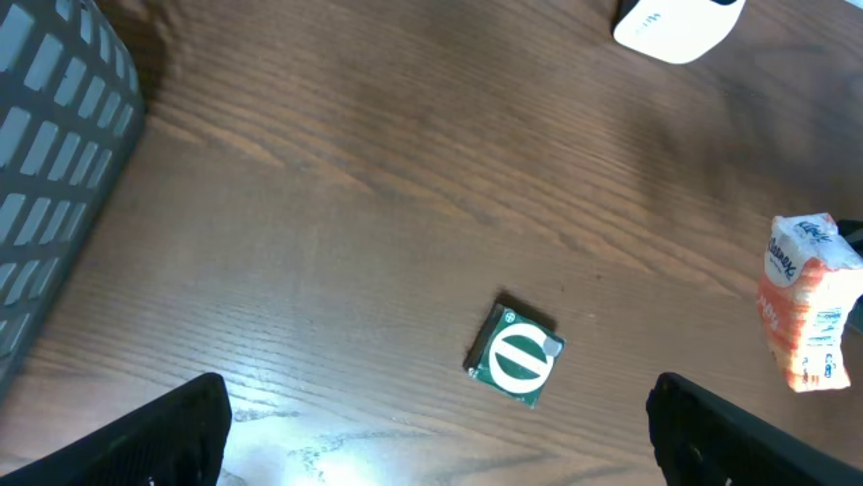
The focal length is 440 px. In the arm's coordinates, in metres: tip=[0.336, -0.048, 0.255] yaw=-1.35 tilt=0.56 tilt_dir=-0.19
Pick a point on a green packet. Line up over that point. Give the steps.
Green packet: pixel (517, 350)
Spot straight below the gripper: (353, 303)
Offset right in the image ~ 0.129 m
Offset up in the image ~ -0.037 m
Image right, in the arm's axes = (cos(yaw), sin(yaw)) = (cos(-1.35), sin(-1.35)) = (0.219, -0.976)
Image up, in the arm's axes = (-sin(yaw), cos(yaw)) = (0.976, 0.219)
Move = offset right * image right + offset up * image up = 0.129 * (0.219, -0.976) + (-0.037) * (0.976, 0.219) = (-0.008, -0.134) m
Target = tip + move = (0.336, -0.048) + (-0.008, -0.134) = (0.328, -0.182) m
Distance to move = sqrt((-0.008)**2 + (-0.134)**2) = 0.134 m
Lined up before moving (within 0.02 m)? 0.134 >= 0.02, so no
